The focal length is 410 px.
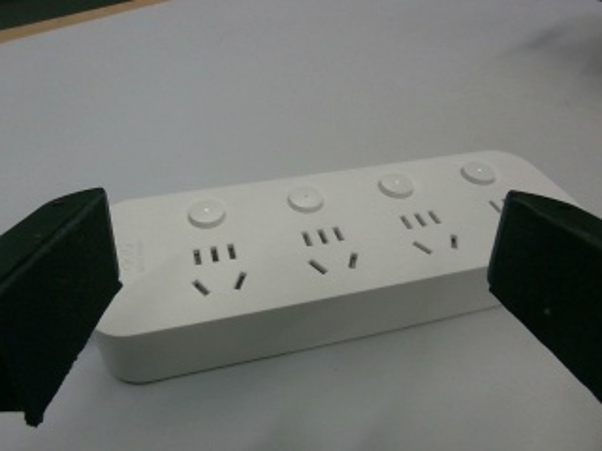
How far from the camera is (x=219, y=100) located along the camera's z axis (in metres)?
0.306

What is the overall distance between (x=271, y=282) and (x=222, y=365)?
0.036 m

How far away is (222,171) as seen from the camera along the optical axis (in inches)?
9.45

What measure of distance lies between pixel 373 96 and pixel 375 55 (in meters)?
0.086

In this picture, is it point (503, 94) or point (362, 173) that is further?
point (503, 94)

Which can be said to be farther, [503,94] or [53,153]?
[503,94]

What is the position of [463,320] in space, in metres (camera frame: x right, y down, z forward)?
(0.067, 0.039, 0.173)

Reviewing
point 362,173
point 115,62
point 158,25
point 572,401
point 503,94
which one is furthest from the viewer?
point 158,25

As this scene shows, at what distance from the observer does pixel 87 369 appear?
0.146 m

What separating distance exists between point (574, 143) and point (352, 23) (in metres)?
0.269

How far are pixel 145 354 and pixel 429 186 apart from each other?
0.137 m

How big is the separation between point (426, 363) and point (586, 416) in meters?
0.054

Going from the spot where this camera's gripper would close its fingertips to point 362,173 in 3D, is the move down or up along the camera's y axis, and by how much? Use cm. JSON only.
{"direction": "up", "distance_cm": 2.6}

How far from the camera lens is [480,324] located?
0.172 meters

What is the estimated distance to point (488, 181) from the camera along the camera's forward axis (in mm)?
192

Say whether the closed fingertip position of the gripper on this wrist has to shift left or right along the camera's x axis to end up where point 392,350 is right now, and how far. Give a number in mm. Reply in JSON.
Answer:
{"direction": "right", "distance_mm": 33}

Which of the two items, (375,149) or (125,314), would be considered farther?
(375,149)

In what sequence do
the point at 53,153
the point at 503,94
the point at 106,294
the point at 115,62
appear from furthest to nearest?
the point at 115,62 > the point at 503,94 > the point at 53,153 > the point at 106,294

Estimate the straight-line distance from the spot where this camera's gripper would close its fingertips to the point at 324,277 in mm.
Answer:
39

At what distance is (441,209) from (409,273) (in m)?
0.042

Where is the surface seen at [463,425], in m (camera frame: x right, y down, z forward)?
(0.055, 0.068, 0.142)

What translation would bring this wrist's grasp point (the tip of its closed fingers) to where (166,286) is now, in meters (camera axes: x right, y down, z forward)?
(-0.049, 0.019, 0.027)

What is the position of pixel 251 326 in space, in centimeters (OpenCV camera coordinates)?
(-1.7, 3.4, 13.8)

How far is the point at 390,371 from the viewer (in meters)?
0.154

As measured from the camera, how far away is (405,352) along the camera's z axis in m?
0.161

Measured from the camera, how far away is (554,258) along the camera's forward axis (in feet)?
0.256

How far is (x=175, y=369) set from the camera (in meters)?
0.141
